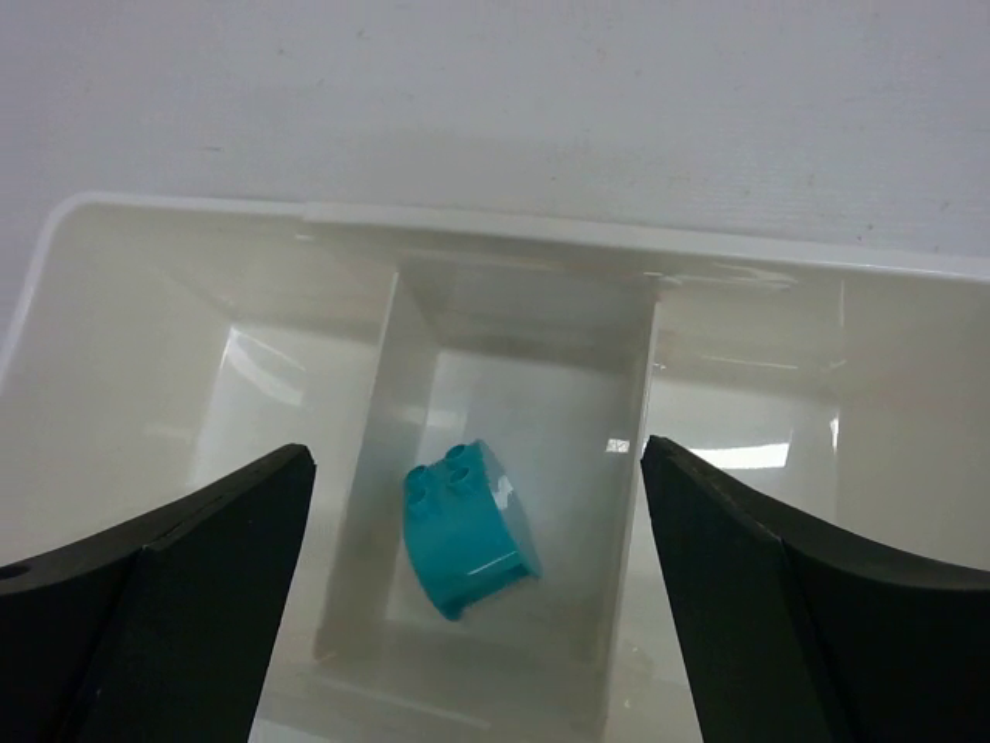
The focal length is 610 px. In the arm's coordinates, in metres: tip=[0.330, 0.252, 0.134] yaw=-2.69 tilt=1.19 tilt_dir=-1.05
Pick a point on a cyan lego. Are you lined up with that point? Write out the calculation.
Cyan lego: at (469, 542)
Where the gripper would land if it went straight down: (533, 500)
Gap right in the picture ≈ -0.016 m
Gap up in the picture ≈ -0.018 m
Picture right, in the arm's axes = (cos(yaw), sin(yaw)) = (cos(-2.69), sin(-2.69)) = (-0.900, -0.436)
Picture up, in the arm's axes = (-sin(yaw), cos(yaw)) = (0.436, -0.900)
Move = gap right × picture right + gap up × picture up = -0.016 × (-0.900, -0.436) + (-0.018) × (0.436, -0.900) = (0.007, 0.023) m
Goal = tip + move = (0.330, 0.252) + (0.007, 0.023) = (0.337, 0.275) m
Length of the move = √(0.007² + 0.023²) = 0.024 m
Lined up (within 0.02 m)? 0.024 ≥ 0.02, so no
